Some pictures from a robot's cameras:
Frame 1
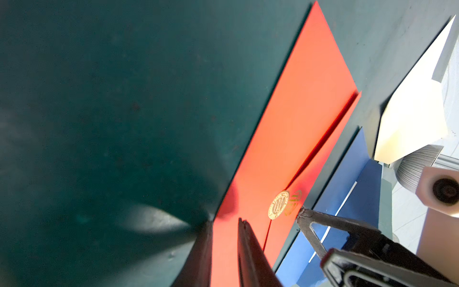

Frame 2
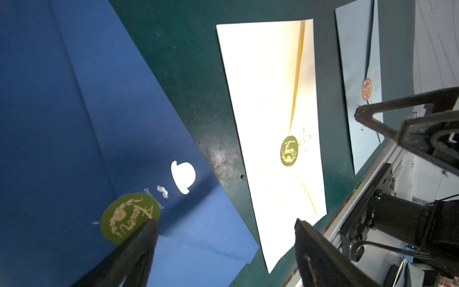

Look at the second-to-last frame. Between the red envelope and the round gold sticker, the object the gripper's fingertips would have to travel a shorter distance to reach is the round gold sticker.
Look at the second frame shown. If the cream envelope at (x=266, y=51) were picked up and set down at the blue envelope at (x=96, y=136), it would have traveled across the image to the left.
